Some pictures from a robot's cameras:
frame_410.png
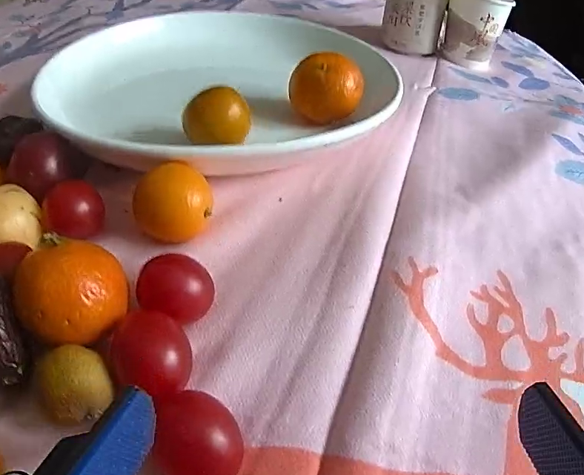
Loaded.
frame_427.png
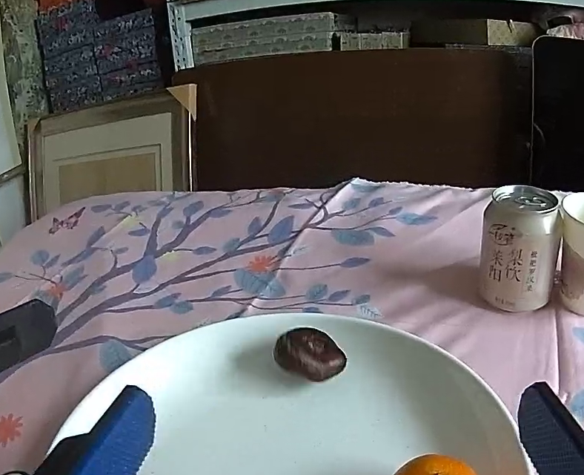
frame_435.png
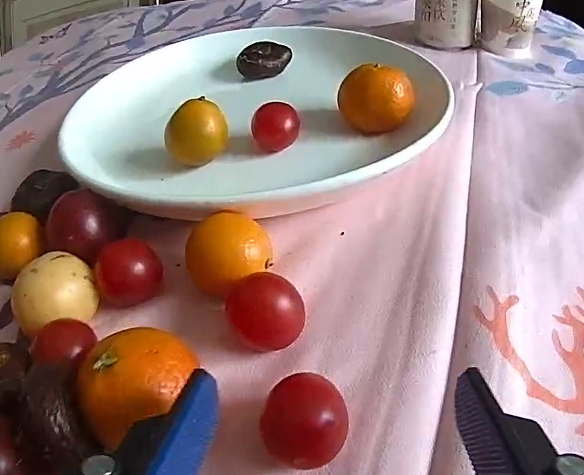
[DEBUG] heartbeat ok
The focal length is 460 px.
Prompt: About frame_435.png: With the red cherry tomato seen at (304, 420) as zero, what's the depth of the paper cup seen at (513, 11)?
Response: Around 23.6 cm

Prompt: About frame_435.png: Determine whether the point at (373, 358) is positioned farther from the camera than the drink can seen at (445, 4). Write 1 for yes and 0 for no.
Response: 0

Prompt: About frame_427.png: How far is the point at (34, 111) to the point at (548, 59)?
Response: Around 159.6 cm

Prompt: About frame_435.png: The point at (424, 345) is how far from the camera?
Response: Around 16.8 cm

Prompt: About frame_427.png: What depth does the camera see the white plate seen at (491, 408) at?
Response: Around 21.6 cm

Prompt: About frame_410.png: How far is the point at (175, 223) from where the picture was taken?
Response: Around 19.6 cm

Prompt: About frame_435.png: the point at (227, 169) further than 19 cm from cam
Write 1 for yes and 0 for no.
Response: 1

